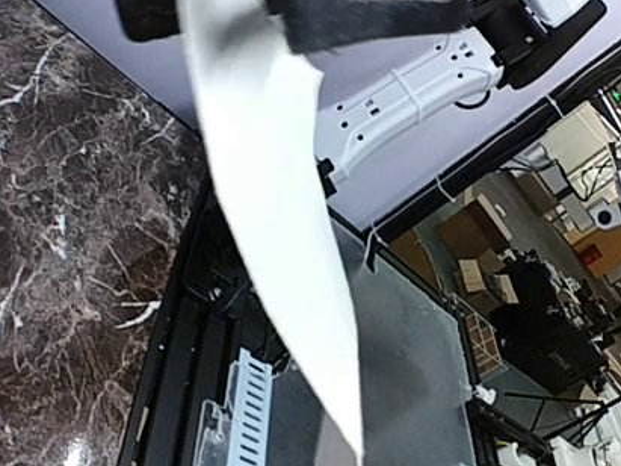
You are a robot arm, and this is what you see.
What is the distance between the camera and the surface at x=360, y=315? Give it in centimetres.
66.9
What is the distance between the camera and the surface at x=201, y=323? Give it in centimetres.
46.0
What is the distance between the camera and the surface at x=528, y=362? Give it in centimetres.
331.4
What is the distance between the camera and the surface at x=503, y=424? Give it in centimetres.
74.3
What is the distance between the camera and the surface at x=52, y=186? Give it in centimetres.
41.0
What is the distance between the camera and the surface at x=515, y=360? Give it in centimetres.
331.8
